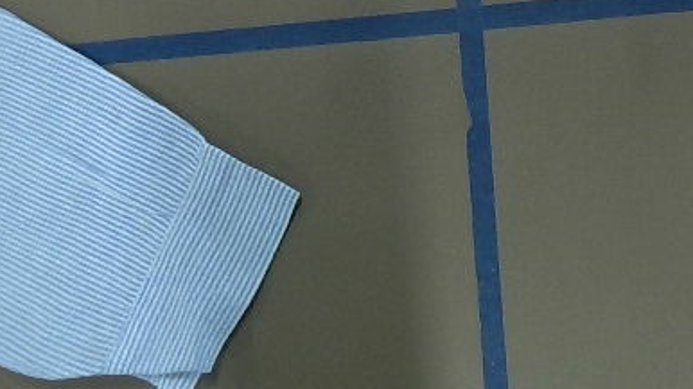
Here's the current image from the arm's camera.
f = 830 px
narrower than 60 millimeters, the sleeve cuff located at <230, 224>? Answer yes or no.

Yes.

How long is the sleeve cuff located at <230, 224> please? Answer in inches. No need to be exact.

Roughly 4 inches.

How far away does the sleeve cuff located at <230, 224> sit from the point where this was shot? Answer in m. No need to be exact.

Roughly 0.34 meters.

